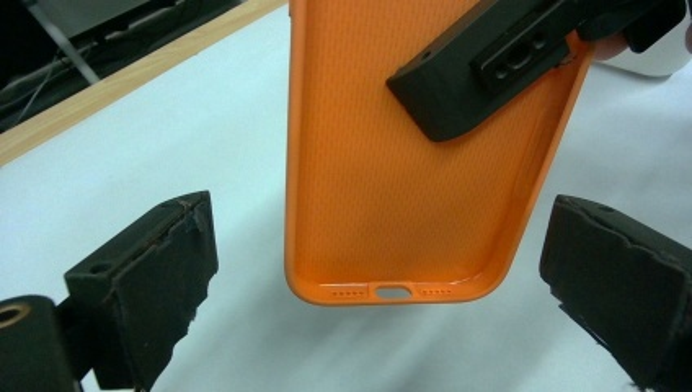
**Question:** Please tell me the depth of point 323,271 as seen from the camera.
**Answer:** Approximately 12.3 centimeters.

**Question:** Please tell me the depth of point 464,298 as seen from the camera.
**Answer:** Approximately 12.6 centimeters.

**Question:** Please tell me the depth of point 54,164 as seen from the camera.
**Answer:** Approximately 29.2 centimeters.

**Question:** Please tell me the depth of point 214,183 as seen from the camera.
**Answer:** Approximately 25.5 centimeters.

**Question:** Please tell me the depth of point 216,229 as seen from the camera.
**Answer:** Approximately 23.0 centimeters.

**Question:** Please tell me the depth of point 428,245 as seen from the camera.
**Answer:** Approximately 12.2 centimeters.

